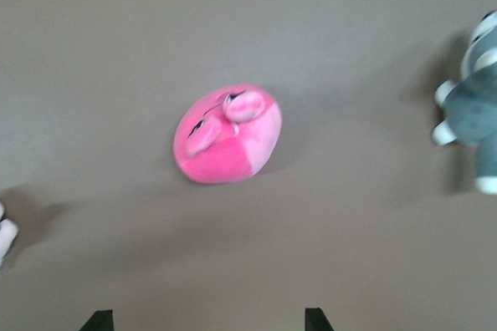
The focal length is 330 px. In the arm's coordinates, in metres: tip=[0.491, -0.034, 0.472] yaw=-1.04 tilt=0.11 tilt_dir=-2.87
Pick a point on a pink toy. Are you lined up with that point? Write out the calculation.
Pink toy: at (228, 132)
Spot straight below the gripper: (228, 182)
Error right in the picture ≈ 0.002 m
Error up in the picture ≈ 0.082 m
Picture right, in the arm's axes = (cos(yaw), sin(yaw)) = (cos(-1.04), sin(-1.04)) = (0.506, -0.862)
Picture up, in the arm's axes = (-sin(yaw), cos(yaw)) = (0.862, 0.506)
Move = error right × picture right + error up × picture up = 0.002 × (0.506, -0.862) + 0.082 × (0.862, 0.506) = (0.072, 0.040) m
Target = tip + move = (0.491, -0.034) + (0.072, 0.040) = (0.563, 0.006) m
Length of the move = √(0.072² + 0.040²) = 0.082 m
Lined up (within 0.02 m)? 0.082 ≥ 0.02, so no
